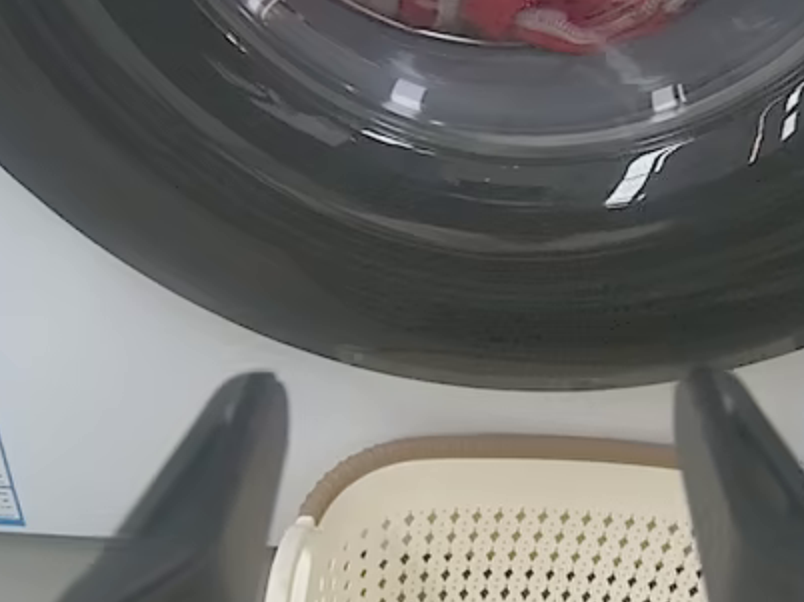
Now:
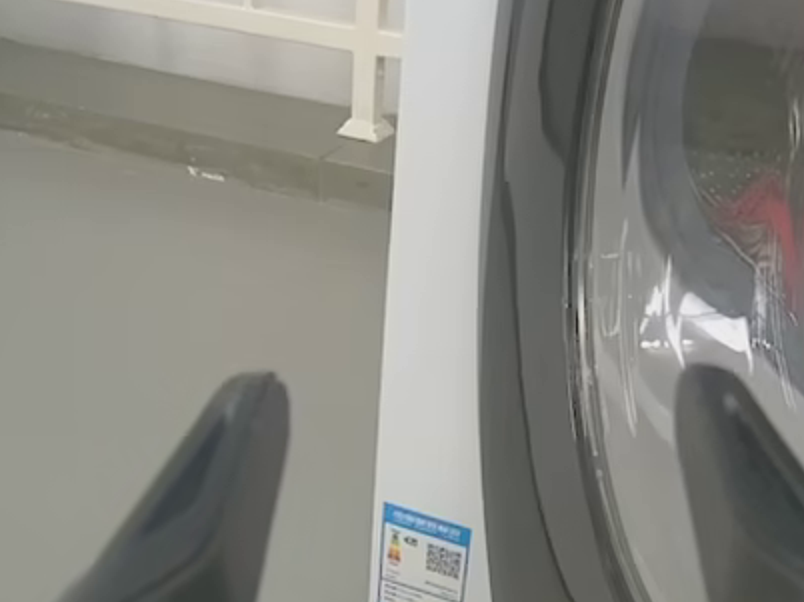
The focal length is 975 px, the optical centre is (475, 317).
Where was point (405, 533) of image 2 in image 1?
out of view
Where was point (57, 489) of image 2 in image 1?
out of view
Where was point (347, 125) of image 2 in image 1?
out of view
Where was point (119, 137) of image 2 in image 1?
out of view
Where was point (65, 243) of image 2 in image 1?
out of view
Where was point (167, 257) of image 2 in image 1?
out of view
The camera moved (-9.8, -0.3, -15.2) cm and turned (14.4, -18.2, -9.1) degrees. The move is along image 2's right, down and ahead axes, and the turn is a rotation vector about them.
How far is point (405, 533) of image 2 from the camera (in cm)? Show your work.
In image 1: out of view, so can't triangulate
Depth: about 72.4 cm
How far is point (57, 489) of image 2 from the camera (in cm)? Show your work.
In image 1: out of view, so can't triangulate
Depth: about 92.5 cm
